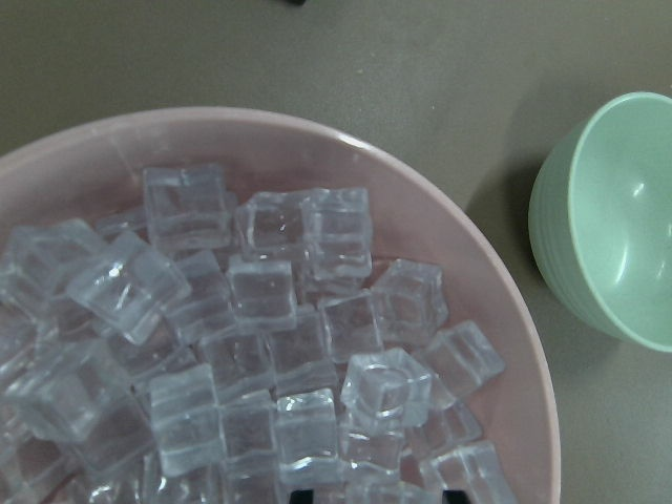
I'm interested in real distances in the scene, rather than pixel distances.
How far are the point at (x=431, y=284) and the point at (x=287, y=259) from each other? 5.2 centimetres
What's the depth of the point at (x=284, y=99) in this frame? 24.1 centimetres
Which object, the point at (x=101, y=433) or the point at (x=518, y=101), has more distance to the camera? The point at (x=518, y=101)
What's the depth of the point at (x=106, y=156) in this frame? 12.8 centimetres
Roughly how much farther back than the point at (x=120, y=345) is the point at (x=431, y=284)? 2.4 centimetres
Tell me the distance from the viewpoint to the point at (x=287, y=259). 16.5 centimetres
Can you measure the point at (x=284, y=99) to the point at (x=518, y=101)? 14.8 centimetres
